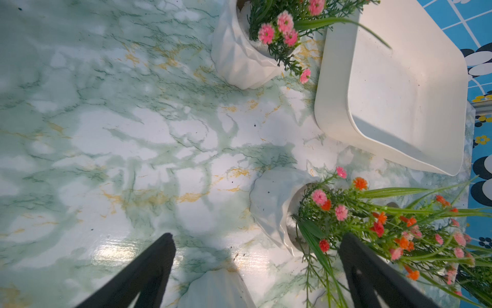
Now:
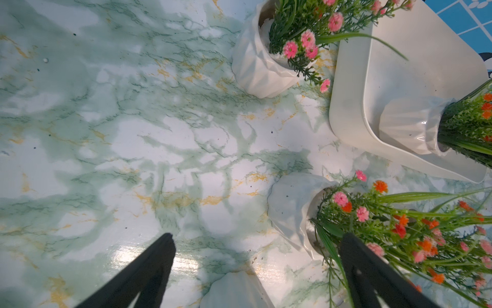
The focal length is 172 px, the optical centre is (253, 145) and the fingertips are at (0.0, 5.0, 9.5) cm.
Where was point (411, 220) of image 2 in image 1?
[389, 216]
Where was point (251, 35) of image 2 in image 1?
[229, 18]
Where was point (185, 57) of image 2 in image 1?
[158, 42]
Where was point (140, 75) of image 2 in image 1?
[105, 61]
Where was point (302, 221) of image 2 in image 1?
[283, 218]
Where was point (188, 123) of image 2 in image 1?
[162, 115]
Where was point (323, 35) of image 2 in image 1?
[304, 20]
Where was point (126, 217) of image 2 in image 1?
[92, 218]
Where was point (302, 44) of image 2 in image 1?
[279, 28]
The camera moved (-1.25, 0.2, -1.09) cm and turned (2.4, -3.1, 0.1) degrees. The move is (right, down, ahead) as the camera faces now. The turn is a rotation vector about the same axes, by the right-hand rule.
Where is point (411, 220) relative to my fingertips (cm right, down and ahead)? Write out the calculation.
Same point in image 1: (389, 216)
Lens distortion: small
With the camera's turn undone = (389, 216) rotated by (-2.4, 3.1, -0.1) degrees = (408, 228)
Shift in y = 228 − 220 = 8 px, too small to triangulate
Depth ≈ 14.8 cm
Right of the camera ≈ 13.5 cm
Down from the camera ≈ 6.1 cm
From the fingertips = (right, down, depth) − fingertips = (13.5, 6.1, 14.8) − (0.0, 5.0, 9.5) = (13.5, 1.1, 5.3) cm
Between the fingers? no
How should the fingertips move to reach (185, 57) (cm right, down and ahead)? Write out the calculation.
Same point in image 1: (158, 42)
Lens distortion: small
With the camera's turn undone = (158, 42) rotated by (-2.4, 3.1, -0.1) degrees = (172, 54)
Shift in x = 172 − 185 = -13 px
Pixels from centre = 172 − 253 = -81 px
Depth = (focal length × move right − pixels from centre × move ahead) ÷ shift = (172 × (-1.25) − (-81) × (-1.09)) ÷ (-13) = (-215 − 88.29) ÷ (-13) = -303.29 ÷ (-13) = 23.3 cm
Right of the camera ≈ -9.3 cm
Down from the camera ≈ -11.1 cm
From the fingertips = (right, down, depth) − fingertips = (-9.3, -11.1, 23.3) − (0.0, 5.0, 9.5) = (-9.3, -16.1, 13.8) cm
Between the fingers? no
